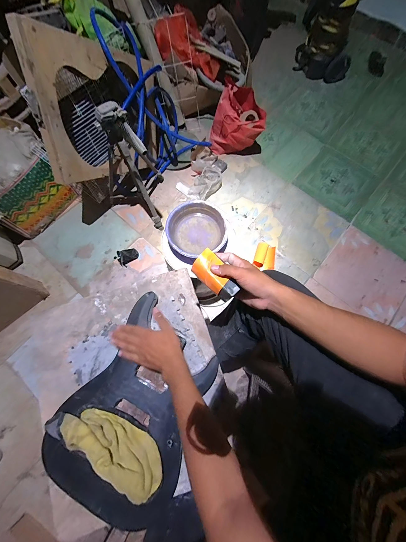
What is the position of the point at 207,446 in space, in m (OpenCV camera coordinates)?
(0.007, 0.262, 0.332)

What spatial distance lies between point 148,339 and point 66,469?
1.016ft

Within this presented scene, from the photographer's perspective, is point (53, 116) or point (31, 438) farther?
point (31, 438)

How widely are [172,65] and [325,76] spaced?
105.7 centimetres

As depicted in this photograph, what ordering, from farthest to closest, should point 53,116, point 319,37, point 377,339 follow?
1. point 319,37
2. point 53,116
3. point 377,339

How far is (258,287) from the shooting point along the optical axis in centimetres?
37.9

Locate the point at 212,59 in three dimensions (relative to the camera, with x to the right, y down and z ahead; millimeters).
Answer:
(50, -1123, 1124)

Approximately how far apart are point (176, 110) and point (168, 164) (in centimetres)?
31.8

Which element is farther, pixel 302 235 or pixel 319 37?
pixel 319 37

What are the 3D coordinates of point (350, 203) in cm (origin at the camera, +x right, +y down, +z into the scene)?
(79.3, -36.5, 115.5)

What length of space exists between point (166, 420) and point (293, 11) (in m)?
2.634

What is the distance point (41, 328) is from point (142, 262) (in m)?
0.554

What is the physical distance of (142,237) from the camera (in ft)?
3.653

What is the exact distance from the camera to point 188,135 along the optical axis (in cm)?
131.8

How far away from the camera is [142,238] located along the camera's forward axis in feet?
3.655

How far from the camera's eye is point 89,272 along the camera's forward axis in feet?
3.461

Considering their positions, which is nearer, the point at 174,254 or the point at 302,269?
the point at 174,254

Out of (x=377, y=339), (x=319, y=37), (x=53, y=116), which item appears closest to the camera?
(x=377, y=339)

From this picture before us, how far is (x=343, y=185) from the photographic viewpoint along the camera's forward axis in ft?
3.900

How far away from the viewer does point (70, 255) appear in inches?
42.02

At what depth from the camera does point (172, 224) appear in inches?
28.80

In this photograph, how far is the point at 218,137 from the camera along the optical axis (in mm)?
1192

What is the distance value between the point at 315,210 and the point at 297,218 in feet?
0.364
